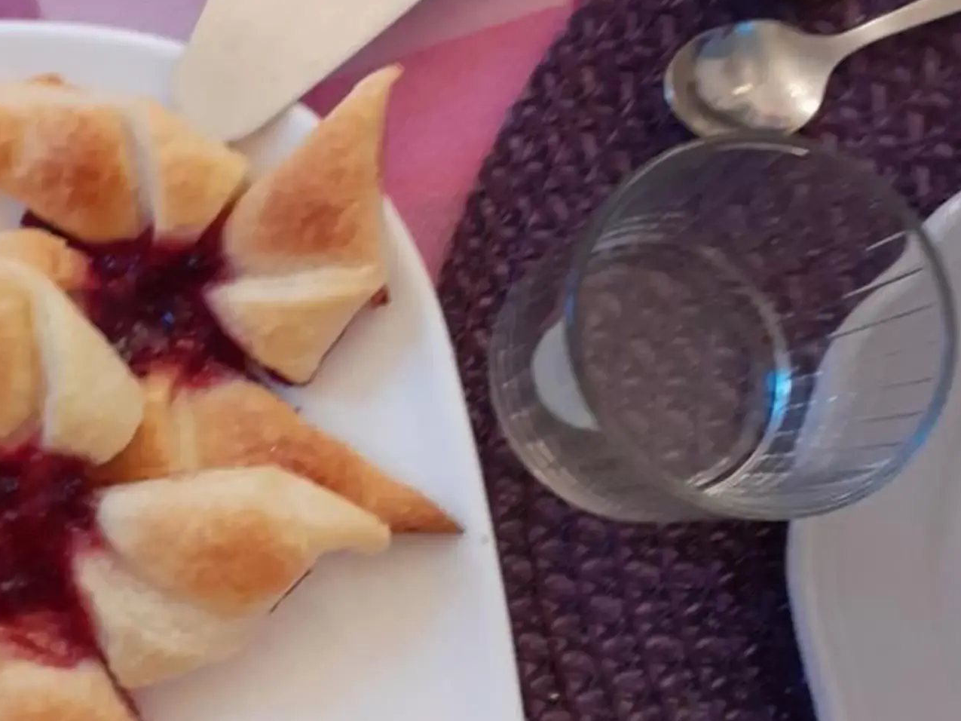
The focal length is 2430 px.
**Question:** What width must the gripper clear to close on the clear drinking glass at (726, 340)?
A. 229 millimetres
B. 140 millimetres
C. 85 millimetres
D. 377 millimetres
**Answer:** C

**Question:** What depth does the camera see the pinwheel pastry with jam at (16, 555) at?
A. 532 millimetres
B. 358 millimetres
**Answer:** A

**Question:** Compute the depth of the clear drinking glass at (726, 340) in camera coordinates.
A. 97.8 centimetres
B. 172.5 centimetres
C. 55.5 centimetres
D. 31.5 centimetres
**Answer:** C

